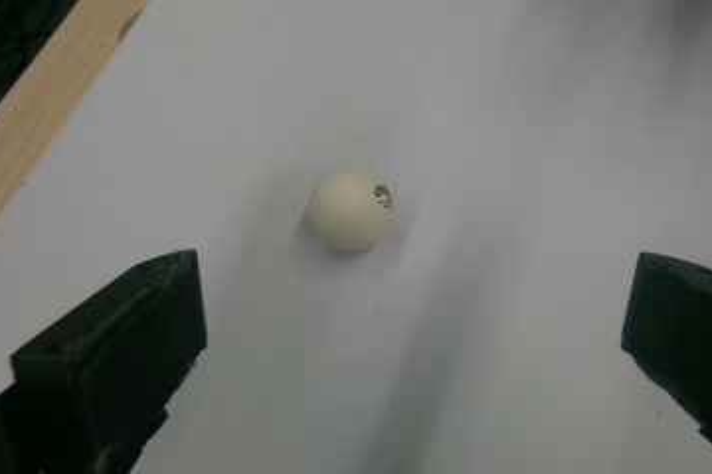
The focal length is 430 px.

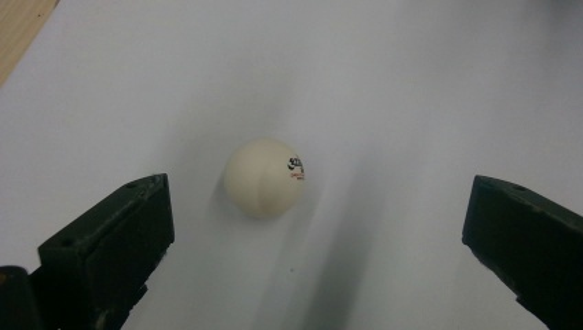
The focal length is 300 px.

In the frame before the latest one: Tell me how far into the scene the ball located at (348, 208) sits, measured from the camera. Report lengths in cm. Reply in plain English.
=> 19.5 centimetres.
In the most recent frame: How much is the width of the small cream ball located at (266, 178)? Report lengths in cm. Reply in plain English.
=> Maybe 3.8 centimetres.
